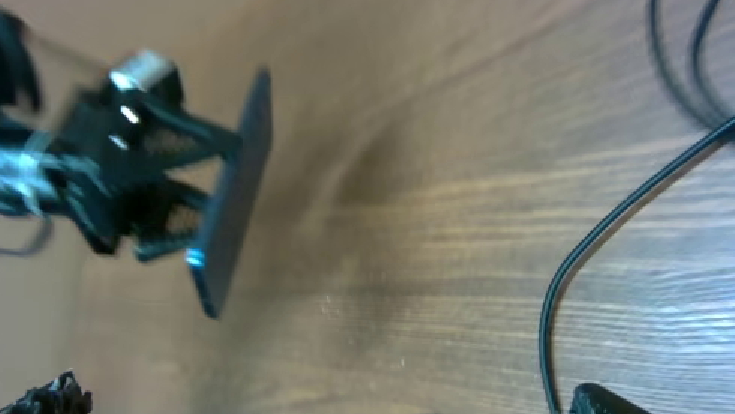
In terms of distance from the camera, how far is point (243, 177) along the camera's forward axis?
0.961 ft

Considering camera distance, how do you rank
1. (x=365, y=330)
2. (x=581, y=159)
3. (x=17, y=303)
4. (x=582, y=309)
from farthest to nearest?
(x=17, y=303)
(x=365, y=330)
(x=581, y=159)
(x=582, y=309)

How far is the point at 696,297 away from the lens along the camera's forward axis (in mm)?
253

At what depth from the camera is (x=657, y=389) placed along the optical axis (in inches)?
9.92

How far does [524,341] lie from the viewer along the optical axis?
303 millimetres

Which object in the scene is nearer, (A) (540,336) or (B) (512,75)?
(A) (540,336)

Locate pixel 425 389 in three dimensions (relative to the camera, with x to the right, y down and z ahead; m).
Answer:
(0.040, 0.128, 0.339)

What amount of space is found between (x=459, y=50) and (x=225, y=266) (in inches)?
10.03

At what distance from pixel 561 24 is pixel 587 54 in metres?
0.033

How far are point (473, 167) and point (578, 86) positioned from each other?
8.5 centimetres

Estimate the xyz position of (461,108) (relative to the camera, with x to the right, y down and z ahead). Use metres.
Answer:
(0.071, -0.075, 0.384)

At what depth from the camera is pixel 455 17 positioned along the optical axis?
41.3 centimetres

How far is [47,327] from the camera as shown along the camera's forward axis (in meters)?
0.859

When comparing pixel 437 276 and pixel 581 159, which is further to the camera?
pixel 437 276

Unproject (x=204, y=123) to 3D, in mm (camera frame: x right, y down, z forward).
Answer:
(-94, -48, 278)

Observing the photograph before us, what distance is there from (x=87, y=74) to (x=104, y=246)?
33.39 inches

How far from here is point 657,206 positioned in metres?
0.276

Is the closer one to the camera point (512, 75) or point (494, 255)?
point (494, 255)

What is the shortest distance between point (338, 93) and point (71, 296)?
73.4cm

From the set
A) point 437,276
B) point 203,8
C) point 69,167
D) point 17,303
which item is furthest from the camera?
point 17,303

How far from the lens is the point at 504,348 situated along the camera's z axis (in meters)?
0.310

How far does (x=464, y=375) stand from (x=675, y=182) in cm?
16.9

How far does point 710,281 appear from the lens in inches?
9.89
